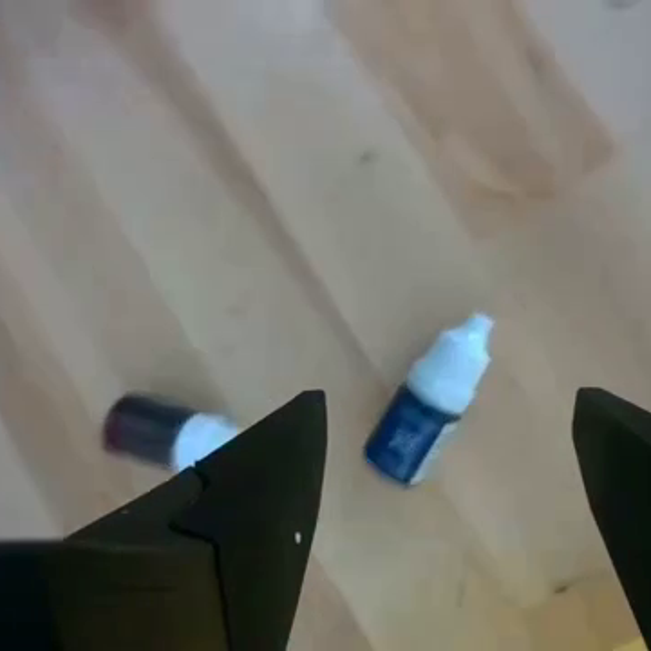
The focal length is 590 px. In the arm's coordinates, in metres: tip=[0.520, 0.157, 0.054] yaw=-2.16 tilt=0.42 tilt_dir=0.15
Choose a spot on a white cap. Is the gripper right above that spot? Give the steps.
White cap: at (452, 364)
Spot straight below the gripper: (502, 380)
Gap right in the image ~ -0.010 m
Gap up in the image ~ 0.006 m
Image right, in the arm's axes = (cos(yaw), sin(yaw)) = (cos(-2.16), sin(-2.16)) = (-0.556, -0.831)
Image up, in the arm's axes = (-sin(yaw), cos(yaw)) = (0.831, -0.556)
Move = gap right * image right + gap up * image up = -0.010 * (-0.556, -0.831) + 0.006 * (0.831, -0.556) = (0.011, 0.005) m
New position = tip + move = (0.520, 0.157) + (0.011, 0.005) = (0.531, 0.162) m
Distance to move = sqrt(0.011**2 + 0.005**2) = 0.012 m
Lined up (within 0.02 m)? 0.012 < 0.02, so yes
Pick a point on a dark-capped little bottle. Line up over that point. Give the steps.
Dark-capped little bottle: at (165, 431)
Spot straight below the gripper: (502, 380)
Gap right in the image ~ -0.093 m
Gap up in the image ~ -0.015 m
Image right, in the arm's axes = (cos(yaw), sin(yaw)) = (cos(-2.16), sin(-2.16)) = (-0.556, -0.831)
Image up, in the arm's axes = (-sin(yaw), cos(yaw)) = (0.831, -0.556)
Move = gap right * image right + gap up * image up = -0.093 * (-0.556, -0.831) + (-0.015) * (0.831, -0.556) = (0.039, 0.086) m
New position = tip + move = (0.520, 0.157) + (0.039, 0.086) = (0.559, 0.243) m
Distance to move = sqrt(0.039**2 + 0.086**2) = 0.094 m
Lined up before moving (within 0.02 m)? 0.094 >= 0.02, so no
